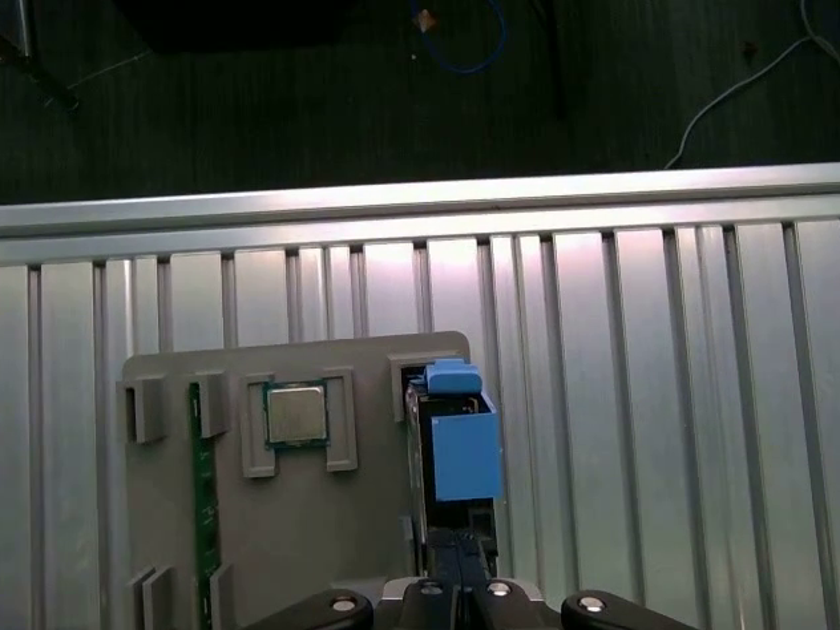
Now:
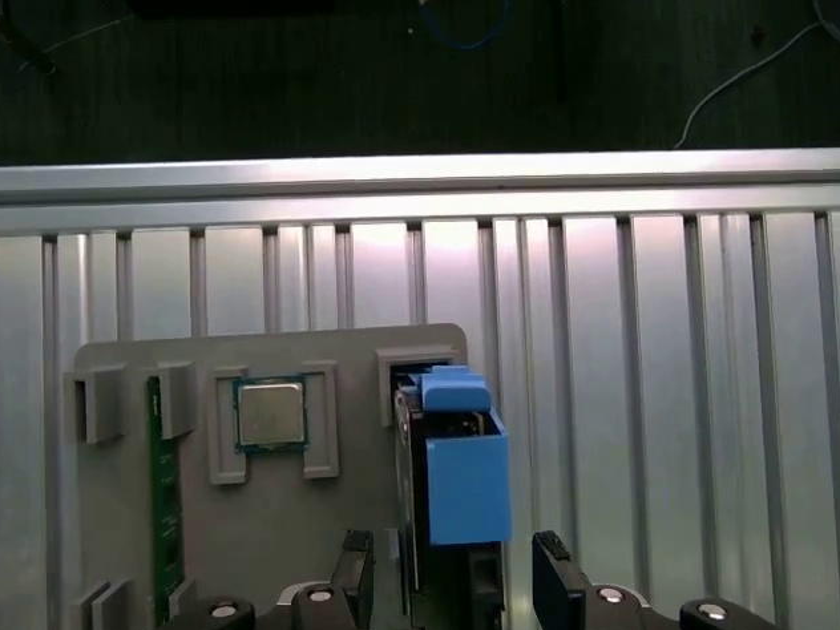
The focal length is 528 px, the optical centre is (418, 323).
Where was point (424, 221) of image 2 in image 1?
[429, 240]
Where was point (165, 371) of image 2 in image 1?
[204, 378]
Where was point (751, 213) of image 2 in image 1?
[724, 225]
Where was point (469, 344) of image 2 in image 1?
[472, 350]
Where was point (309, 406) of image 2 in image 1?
[330, 406]
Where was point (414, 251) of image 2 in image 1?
[420, 268]
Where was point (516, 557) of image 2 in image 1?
[519, 542]
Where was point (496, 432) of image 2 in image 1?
[487, 411]
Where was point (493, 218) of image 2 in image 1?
[491, 236]
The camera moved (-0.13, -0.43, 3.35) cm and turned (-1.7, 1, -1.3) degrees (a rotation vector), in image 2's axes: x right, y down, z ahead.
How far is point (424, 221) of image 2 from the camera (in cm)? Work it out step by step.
In image 1: (429, 240)
Lens distortion: small
Corrected for the turn = (429, 240) rotated by (1.7, -1, 1.3) degrees = (422, 224)
Disparity in y = 224 - 221 = 3 px, too small to triangulate
Depth by eye ≈ 29.1 cm
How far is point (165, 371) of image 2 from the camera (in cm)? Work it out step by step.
In image 1: (204, 378)
Lens distortion: small
Corrected for the turn = (204, 378) rotated by (1.7, -1, 1.3) degrees = (193, 358)
Disparity in x = 193 - 165 = 28 px
Pixels from centre = 193 - 418 = -225 px
Depth = (focal length * move right - pixels from centre * move ahead) / disparity = (528 * (-0.13) - (-225) * 3.35) / 28 = (-68.64 - (-753.75)) / 28 = 685.11 / 28 = 24.5 cm
